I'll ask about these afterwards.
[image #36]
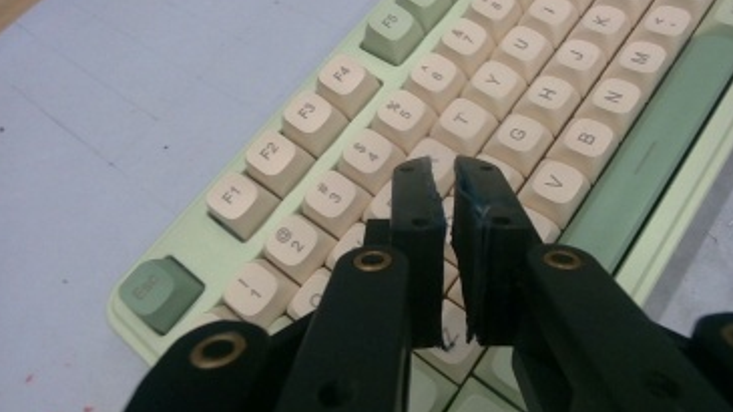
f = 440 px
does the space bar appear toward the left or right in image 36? right
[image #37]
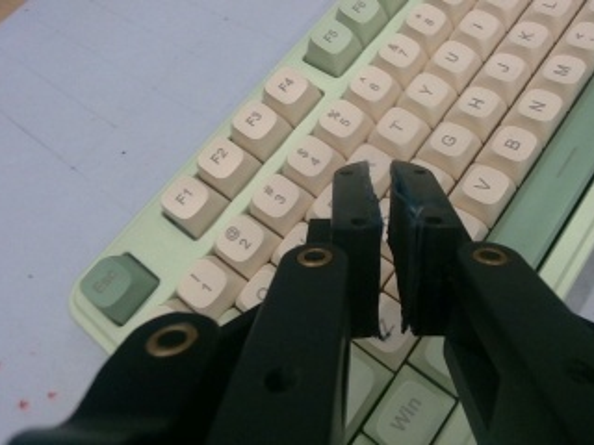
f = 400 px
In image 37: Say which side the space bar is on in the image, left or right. right
